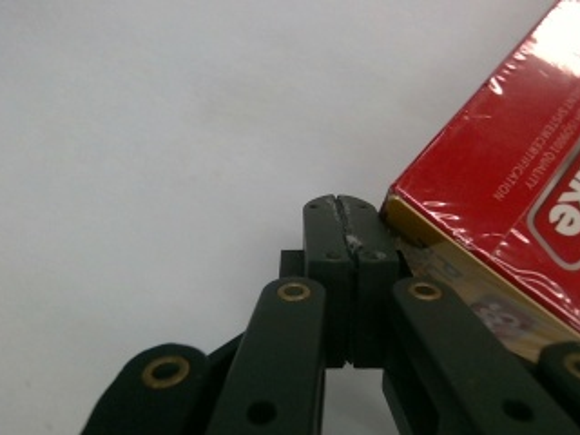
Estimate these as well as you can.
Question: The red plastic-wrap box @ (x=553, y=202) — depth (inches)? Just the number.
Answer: 3.6

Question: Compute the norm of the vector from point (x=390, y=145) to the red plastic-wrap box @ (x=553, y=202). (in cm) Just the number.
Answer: 5.9

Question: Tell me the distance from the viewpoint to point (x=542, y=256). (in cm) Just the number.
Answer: 8.7

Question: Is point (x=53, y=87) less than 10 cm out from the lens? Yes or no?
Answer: no

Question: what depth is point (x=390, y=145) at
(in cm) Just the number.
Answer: 13.8

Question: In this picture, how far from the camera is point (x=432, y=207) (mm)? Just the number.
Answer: 89

